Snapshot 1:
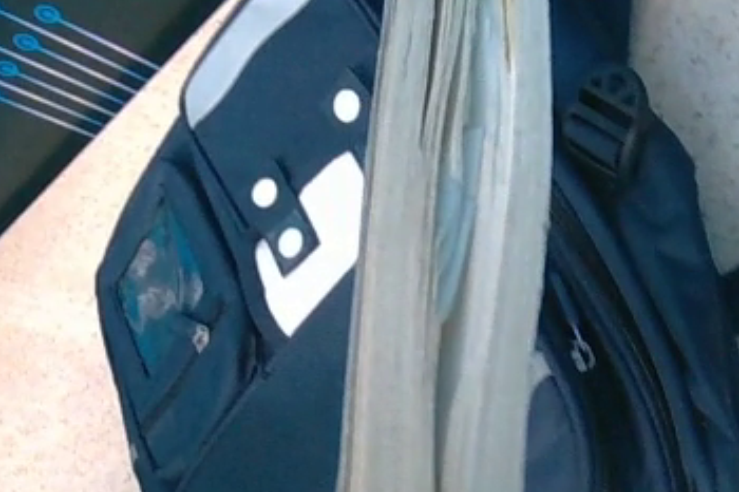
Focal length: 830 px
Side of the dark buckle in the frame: right.
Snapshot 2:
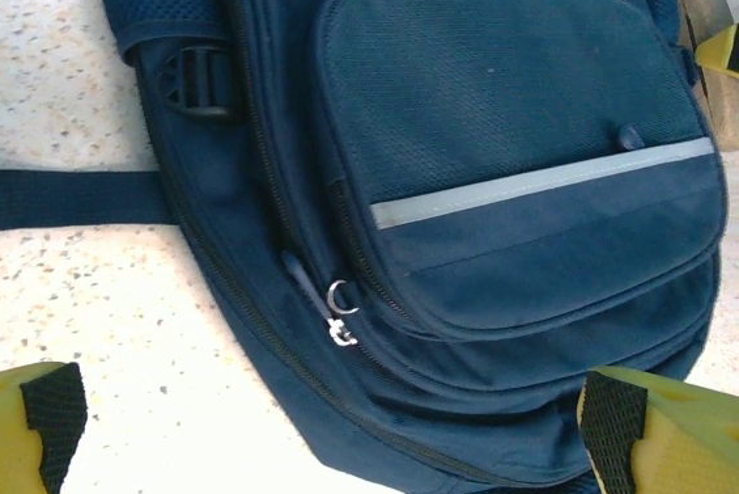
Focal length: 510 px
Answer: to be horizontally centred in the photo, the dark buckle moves right.
